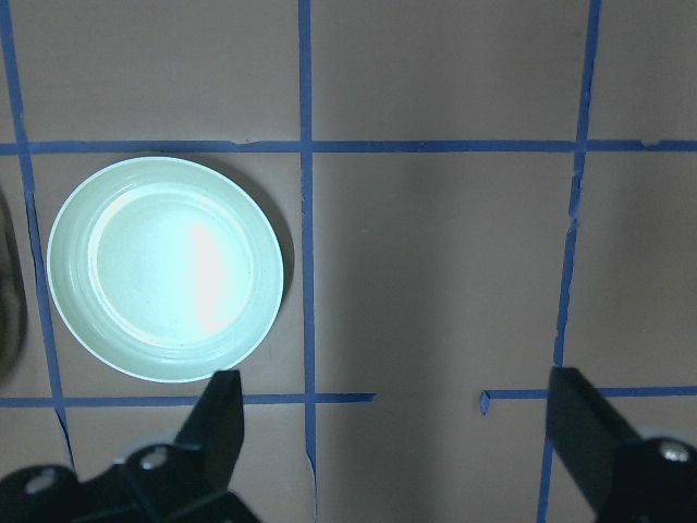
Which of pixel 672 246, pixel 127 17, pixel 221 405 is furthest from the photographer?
pixel 672 246

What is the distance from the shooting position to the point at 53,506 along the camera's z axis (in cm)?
9.0

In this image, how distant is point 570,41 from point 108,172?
0.40 metres

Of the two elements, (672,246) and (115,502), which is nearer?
(115,502)

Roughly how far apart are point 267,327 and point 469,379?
200mm

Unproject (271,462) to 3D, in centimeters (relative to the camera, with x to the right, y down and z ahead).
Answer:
(-8.5, 20.1, 50.4)

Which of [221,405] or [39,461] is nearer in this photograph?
[221,405]

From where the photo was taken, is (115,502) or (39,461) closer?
(115,502)

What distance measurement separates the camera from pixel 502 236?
45.8cm

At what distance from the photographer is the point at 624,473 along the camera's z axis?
10.6cm

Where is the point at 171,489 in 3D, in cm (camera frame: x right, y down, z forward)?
(-3.4, 4.2, 9.3)

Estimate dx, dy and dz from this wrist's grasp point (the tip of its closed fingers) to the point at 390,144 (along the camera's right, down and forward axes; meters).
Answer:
(0.017, -0.137, 0.277)

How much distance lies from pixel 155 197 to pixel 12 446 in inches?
11.35

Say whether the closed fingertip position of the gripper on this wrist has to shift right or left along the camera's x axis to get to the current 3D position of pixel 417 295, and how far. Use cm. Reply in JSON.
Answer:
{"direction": "right", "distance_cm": 4.4}

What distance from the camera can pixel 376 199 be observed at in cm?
44.7

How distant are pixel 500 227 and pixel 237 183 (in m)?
0.23

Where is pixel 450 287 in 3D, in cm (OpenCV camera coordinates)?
(8.5, 2.5, 46.8)

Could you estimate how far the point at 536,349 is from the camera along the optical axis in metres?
0.49

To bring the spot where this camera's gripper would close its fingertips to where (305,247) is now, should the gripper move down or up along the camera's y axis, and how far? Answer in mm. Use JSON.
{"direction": "up", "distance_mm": 49}

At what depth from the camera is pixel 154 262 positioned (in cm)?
44.9

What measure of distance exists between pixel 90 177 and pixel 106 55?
3.93 inches

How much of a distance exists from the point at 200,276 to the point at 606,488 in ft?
1.29

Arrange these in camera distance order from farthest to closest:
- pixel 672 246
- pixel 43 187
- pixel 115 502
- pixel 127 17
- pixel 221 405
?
pixel 672 246, pixel 43 187, pixel 127 17, pixel 221 405, pixel 115 502

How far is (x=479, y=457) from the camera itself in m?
0.51

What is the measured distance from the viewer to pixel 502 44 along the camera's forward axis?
0.42 meters

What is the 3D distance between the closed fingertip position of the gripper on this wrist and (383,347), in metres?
0.32

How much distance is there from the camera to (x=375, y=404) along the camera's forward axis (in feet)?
1.62
